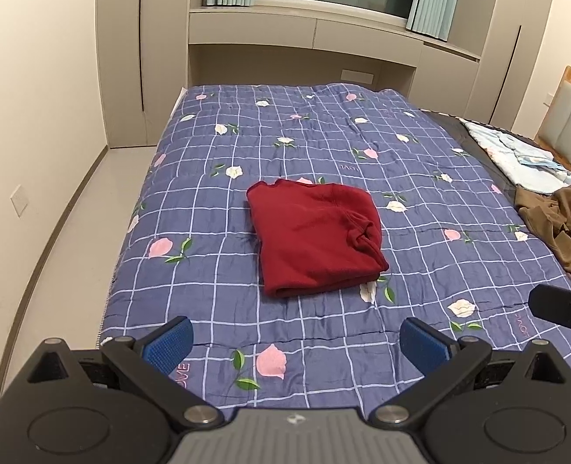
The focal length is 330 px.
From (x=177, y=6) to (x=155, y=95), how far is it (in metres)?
0.534

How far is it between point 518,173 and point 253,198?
42.73 inches

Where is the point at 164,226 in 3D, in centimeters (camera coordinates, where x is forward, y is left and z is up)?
(58.1, 22.6, 1.0)

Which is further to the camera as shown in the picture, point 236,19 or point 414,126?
point 236,19

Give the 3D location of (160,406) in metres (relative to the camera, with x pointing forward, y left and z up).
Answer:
(0.061, 0.028, -0.038)

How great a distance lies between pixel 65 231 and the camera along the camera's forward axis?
125.2 centimetres

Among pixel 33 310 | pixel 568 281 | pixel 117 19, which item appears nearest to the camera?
pixel 568 281

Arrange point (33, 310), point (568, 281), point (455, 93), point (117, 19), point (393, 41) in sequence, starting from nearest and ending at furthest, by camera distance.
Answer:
point (568, 281) → point (33, 310) → point (117, 19) → point (393, 41) → point (455, 93)

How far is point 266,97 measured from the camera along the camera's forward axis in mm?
1168

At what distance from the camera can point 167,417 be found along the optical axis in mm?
59

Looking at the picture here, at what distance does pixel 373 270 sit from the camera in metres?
0.487

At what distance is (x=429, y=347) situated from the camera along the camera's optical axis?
10.5 cm

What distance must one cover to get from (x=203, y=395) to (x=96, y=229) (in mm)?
1211

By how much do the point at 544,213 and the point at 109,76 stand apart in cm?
209.2

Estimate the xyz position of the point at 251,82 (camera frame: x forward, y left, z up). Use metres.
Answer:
(2.048, 0.239, 1.015)

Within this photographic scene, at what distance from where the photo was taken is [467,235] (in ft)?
2.132

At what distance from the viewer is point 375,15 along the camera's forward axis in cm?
195.3

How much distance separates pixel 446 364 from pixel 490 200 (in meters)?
0.888

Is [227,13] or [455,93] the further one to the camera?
[455,93]

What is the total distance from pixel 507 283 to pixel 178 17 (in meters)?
1.807

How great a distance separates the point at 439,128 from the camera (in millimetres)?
1124

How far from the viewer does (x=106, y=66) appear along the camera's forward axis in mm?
1472

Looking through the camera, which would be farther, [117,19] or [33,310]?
[117,19]
